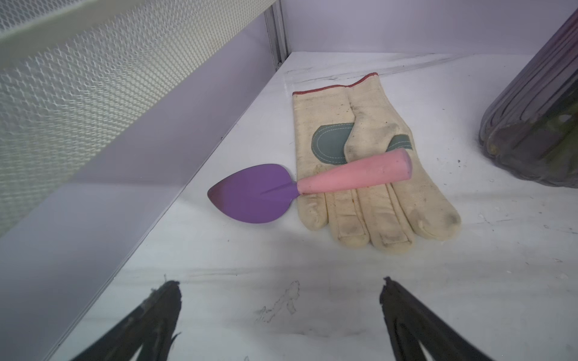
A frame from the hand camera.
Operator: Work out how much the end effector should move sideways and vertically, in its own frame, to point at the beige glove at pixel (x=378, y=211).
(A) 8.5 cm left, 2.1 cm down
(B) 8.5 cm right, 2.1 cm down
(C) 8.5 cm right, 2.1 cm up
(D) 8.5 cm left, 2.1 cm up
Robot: (B)
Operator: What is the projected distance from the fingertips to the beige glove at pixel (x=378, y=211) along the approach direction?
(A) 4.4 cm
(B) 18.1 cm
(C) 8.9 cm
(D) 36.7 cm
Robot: (C)
